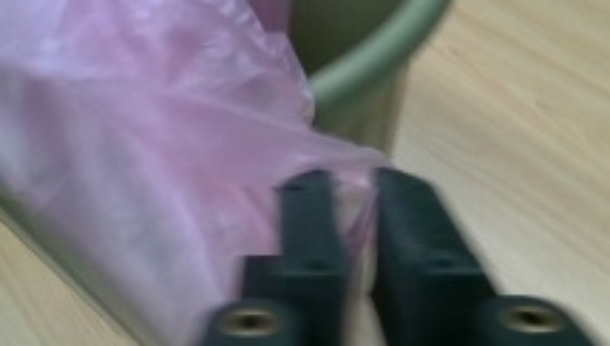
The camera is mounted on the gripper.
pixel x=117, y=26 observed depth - 12 centimetres
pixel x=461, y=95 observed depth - 42 centimetres
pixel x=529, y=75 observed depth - 43 centimetres
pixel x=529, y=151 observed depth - 39 centimetres
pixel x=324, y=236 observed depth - 8 centimetres
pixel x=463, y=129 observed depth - 40 centimetres
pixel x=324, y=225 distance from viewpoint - 9 centimetres
